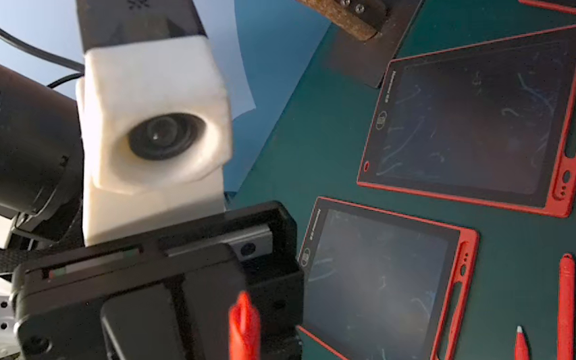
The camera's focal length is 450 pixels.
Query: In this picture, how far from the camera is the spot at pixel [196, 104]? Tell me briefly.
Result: The depth of the spot at pixel [196, 104] is 0.107 m.
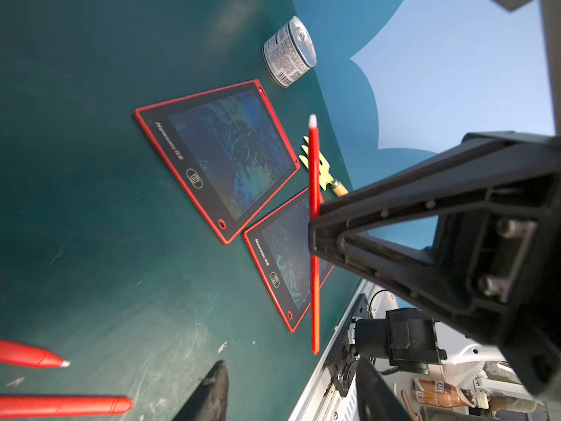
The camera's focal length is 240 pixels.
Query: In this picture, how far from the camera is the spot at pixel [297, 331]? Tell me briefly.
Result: The depth of the spot at pixel [297, 331] is 0.311 m.
